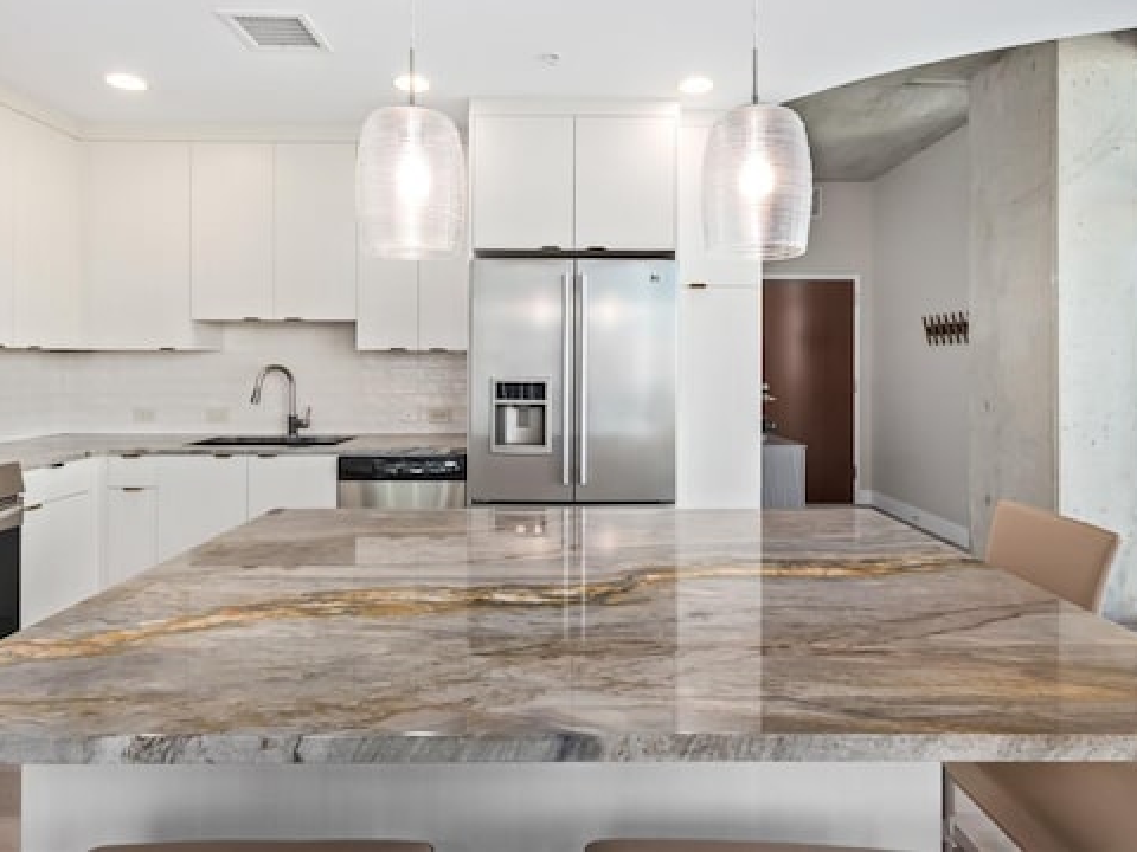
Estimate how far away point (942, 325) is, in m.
5.949
